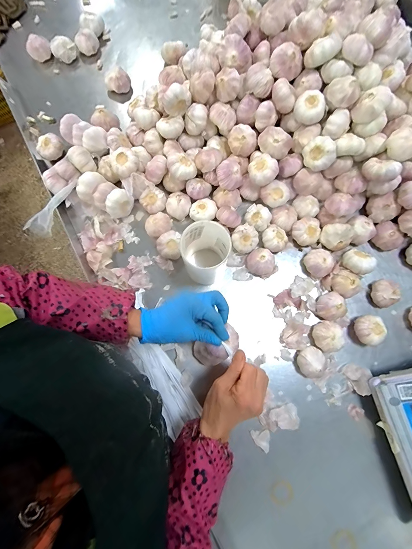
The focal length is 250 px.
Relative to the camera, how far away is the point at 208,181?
0.548 metres

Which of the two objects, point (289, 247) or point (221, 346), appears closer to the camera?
point (221, 346)

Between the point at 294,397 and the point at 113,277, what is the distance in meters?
0.446

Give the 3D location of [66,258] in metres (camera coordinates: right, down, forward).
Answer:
(-0.818, -0.094, 1.452)

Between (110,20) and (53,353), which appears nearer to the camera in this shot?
(53,353)

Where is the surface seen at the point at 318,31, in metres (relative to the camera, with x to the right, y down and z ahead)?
(0.213, -0.459, 0.468)

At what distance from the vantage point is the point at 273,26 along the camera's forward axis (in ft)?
1.681

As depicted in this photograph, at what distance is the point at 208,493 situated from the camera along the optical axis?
33.9 centimetres

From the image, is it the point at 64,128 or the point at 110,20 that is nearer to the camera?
the point at 64,128

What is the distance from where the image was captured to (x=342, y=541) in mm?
436

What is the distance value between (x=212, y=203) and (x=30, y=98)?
1.803 ft

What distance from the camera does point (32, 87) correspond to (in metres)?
0.641

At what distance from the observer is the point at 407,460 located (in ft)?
1.383

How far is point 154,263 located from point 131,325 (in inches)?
8.35

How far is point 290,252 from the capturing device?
54.8 cm

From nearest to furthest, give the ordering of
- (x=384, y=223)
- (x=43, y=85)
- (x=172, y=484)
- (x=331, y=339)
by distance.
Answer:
(x=172, y=484) < (x=331, y=339) < (x=384, y=223) < (x=43, y=85)

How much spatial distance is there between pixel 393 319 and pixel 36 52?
3.570 feet

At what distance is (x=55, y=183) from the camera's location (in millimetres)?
539

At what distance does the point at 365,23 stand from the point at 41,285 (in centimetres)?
74.0

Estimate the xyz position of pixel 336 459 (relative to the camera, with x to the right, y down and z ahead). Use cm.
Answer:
(25.6, 36.2, 48.4)

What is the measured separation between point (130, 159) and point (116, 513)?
55.5cm

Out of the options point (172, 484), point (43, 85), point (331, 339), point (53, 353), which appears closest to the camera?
point (53, 353)

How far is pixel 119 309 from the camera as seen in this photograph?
1.158 feet
